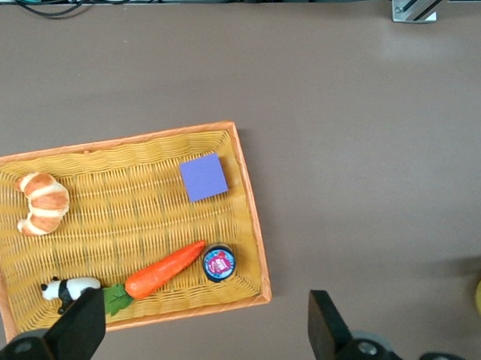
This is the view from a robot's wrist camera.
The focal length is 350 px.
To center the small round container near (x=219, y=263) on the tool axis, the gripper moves 0.3 centimeters to the left and 8.5 centimeters down.
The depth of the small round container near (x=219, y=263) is 49.4 centimeters.
